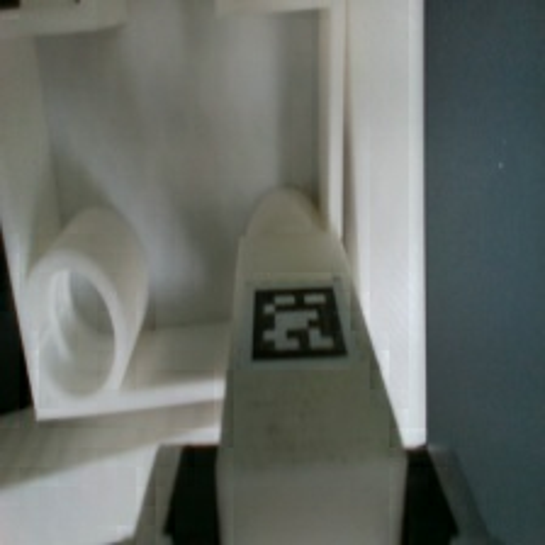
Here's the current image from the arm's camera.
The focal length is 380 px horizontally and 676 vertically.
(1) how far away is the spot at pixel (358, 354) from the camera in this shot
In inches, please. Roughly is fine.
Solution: 3
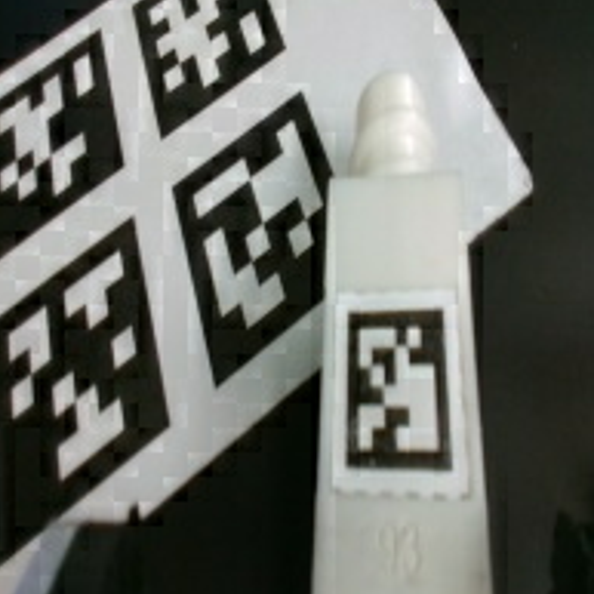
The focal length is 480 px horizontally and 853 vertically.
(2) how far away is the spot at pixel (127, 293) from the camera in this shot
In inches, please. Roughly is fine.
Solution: 6
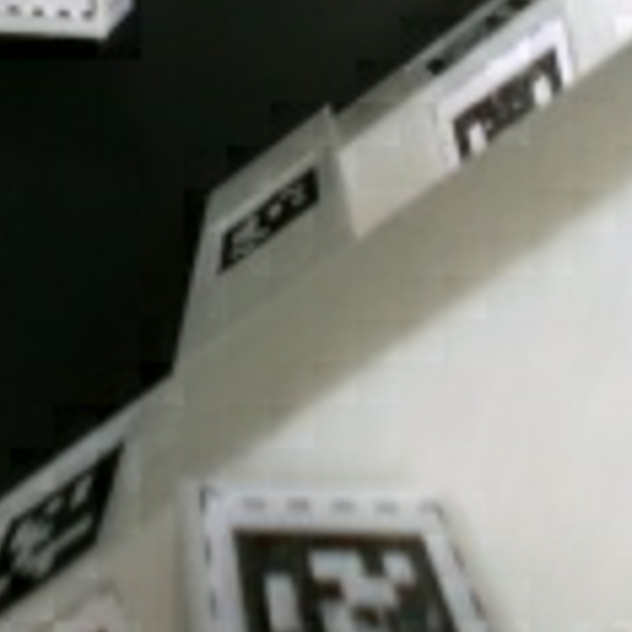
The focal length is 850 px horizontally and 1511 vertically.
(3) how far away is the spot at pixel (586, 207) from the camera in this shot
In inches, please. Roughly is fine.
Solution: 4
